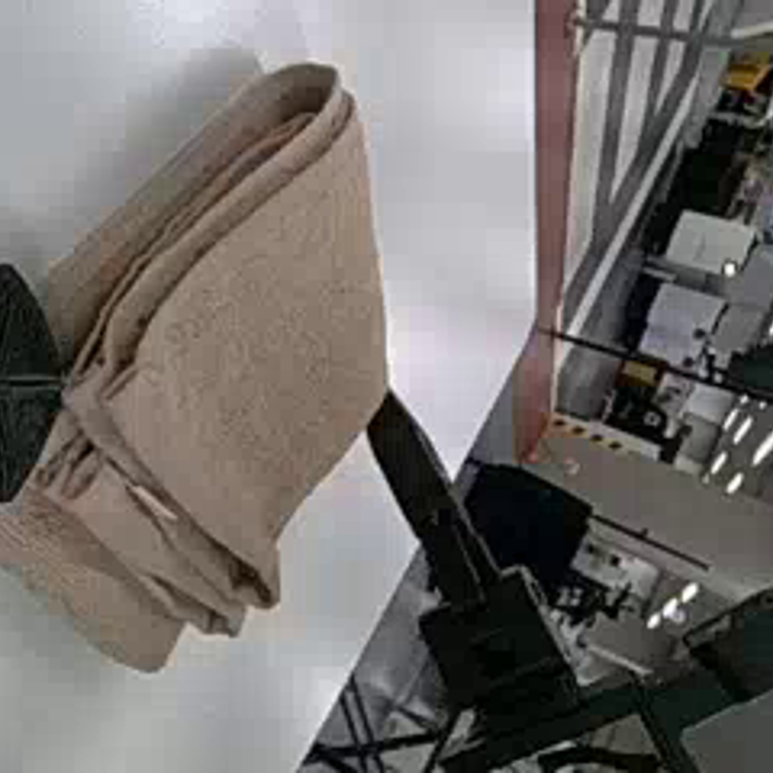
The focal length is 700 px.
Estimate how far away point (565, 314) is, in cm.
546.7
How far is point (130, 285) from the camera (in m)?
0.224
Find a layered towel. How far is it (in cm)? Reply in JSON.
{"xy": [214, 297], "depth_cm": 24.2}
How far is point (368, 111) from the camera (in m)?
0.352
